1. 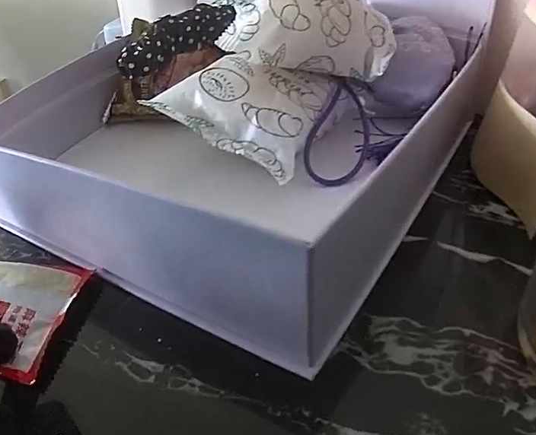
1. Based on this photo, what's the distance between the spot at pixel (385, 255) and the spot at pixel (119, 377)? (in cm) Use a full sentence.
A straight line from the spot at pixel (385, 255) to the spot at pixel (119, 377) would be 11.6 cm long.
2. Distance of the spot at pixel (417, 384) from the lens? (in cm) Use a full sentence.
The camera sees the spot at pixel (417, 384) at a depth of 14.8 cm.
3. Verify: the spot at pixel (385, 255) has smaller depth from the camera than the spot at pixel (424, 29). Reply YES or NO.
YES
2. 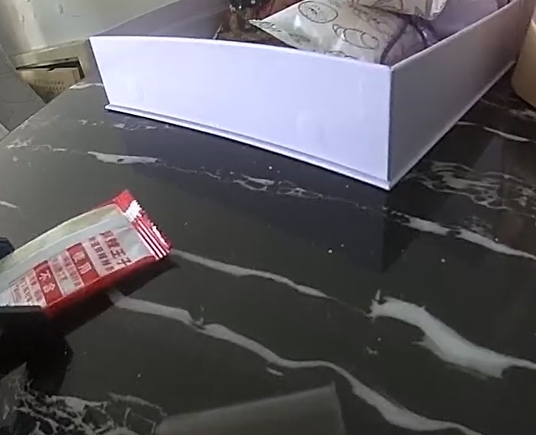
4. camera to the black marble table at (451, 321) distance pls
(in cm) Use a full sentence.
In camera coordinates, the black marble table at (451, 321) has a depth of 15.2 cm.
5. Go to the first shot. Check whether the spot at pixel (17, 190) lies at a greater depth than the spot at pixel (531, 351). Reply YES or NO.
YES
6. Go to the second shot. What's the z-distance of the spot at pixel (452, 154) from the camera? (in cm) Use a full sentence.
The spot at pixel (452, 154) sits 23.2 cm from the camera.
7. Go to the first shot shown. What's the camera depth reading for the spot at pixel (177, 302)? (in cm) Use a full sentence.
From where the picture was taken, the spot at pixel (177, 302) is about 17.7 cm away.
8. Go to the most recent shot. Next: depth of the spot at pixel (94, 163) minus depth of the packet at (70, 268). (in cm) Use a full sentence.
The distance from the camera to the spot at pixel (94, 163) exceeds that to the packet at (70, 268) by 8.9 cm.
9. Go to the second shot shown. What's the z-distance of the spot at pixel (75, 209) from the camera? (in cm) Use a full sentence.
The distance between the lens and the spot at pixel (75, 209) is 23.9 cm.
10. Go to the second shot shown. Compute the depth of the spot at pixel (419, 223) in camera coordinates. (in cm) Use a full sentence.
The estimated depth of the spot at pixel (419, 223) from the camera is 19.3 cm.
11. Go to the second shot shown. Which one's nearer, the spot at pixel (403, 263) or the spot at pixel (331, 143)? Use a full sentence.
The nearer to the camera, of the spot at pixel (403, 263) and the spot at pixel (331, 143), is the spot at pixel (403, 263).
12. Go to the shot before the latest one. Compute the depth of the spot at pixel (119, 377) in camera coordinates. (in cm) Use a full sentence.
As far as I can tell, the spot at pixel (119, 377) is 16.0 cm from the camera.
